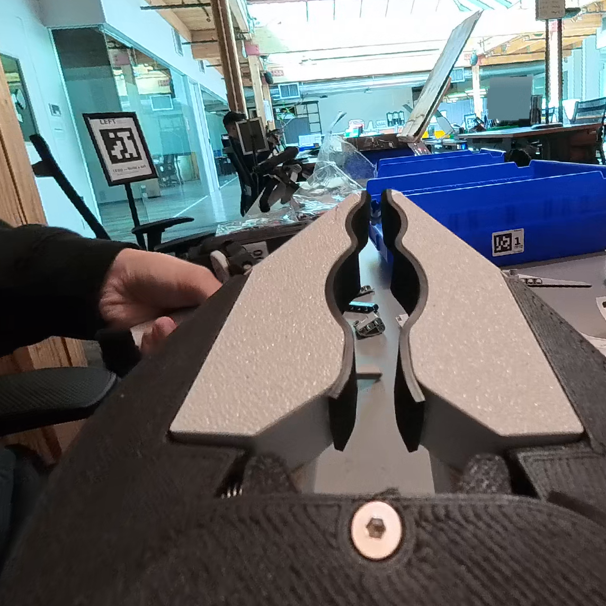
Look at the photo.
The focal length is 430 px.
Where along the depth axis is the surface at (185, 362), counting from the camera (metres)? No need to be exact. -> 0.08 m.
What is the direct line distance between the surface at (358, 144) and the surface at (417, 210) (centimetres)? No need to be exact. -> 157 cm.
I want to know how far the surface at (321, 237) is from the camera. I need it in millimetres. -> 107 mm.
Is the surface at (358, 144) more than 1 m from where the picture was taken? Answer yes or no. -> Yes.
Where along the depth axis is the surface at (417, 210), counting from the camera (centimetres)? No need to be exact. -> 11 cm.
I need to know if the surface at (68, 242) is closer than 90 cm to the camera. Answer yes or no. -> Yes.
